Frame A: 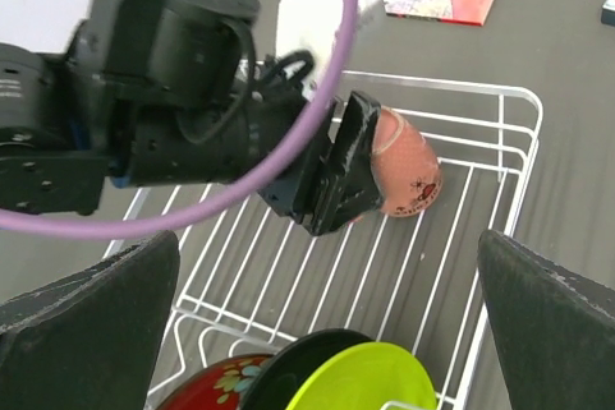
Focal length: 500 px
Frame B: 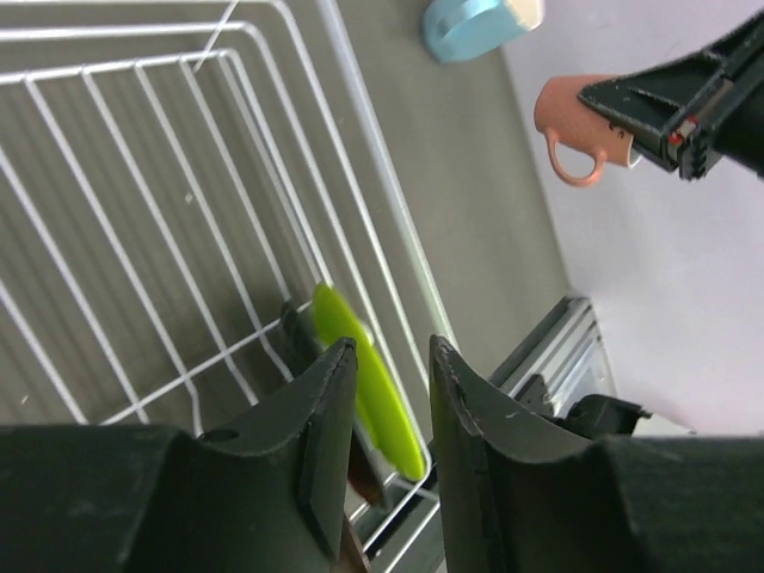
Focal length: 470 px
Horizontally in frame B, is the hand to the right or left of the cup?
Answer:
left
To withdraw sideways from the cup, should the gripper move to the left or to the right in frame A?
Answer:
left
